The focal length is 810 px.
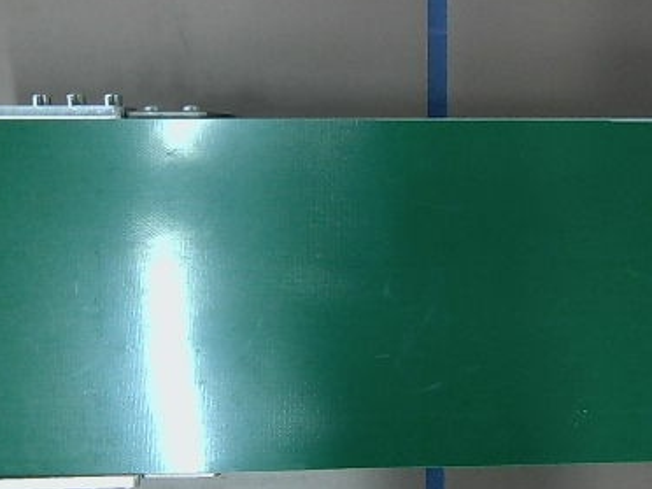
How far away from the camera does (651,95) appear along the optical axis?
39.5cm

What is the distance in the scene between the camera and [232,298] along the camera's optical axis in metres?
0.349

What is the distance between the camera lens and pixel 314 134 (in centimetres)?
33.9

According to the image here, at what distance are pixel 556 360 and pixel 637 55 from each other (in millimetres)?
163

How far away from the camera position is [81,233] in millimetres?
348

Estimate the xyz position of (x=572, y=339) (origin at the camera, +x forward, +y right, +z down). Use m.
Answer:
(0.343, 0.107, 0.041)

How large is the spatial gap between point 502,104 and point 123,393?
223 millimetres

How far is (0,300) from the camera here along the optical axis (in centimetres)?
35.3

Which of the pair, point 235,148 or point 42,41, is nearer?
point 235,148

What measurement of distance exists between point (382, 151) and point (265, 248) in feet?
0.210

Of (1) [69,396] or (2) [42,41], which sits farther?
(2) [42,41]

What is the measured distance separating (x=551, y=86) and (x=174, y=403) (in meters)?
0.234

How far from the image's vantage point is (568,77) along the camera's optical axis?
39.6 centimetres

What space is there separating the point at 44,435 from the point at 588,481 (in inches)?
10.62

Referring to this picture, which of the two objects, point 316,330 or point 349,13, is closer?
point 316,330

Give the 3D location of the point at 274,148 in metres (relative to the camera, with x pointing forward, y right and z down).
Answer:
(0.341, -0.021, -0.040)

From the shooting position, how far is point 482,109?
15.74 inches

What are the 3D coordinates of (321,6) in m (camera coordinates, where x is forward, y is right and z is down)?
(0.398, -0.002, -0.116)

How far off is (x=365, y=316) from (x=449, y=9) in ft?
0.525

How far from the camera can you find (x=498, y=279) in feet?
1.122

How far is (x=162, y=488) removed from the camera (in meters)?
0.431
